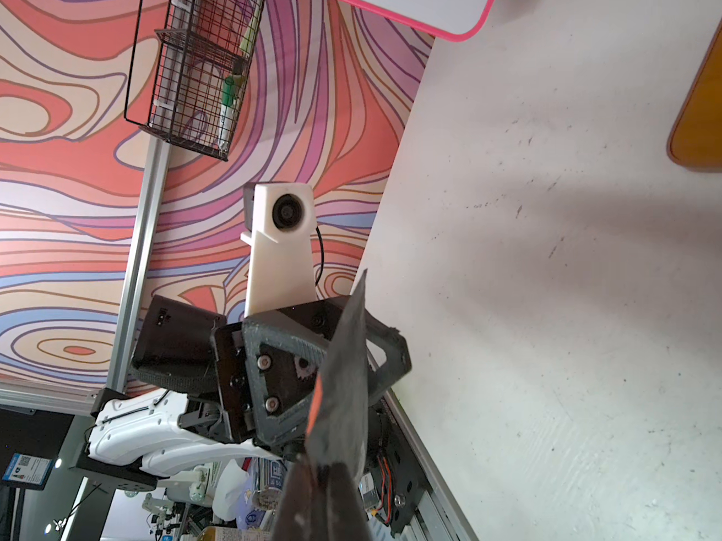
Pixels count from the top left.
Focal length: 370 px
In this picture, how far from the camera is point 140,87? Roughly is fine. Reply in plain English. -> The distance from the camera to point 140,87 is 0.54 m.
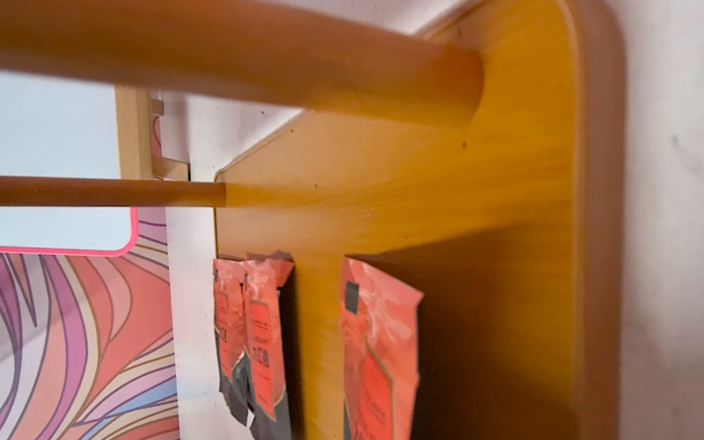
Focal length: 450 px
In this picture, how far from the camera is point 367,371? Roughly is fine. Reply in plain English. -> The distance from the camera to point 367,371 is 0.11 m.
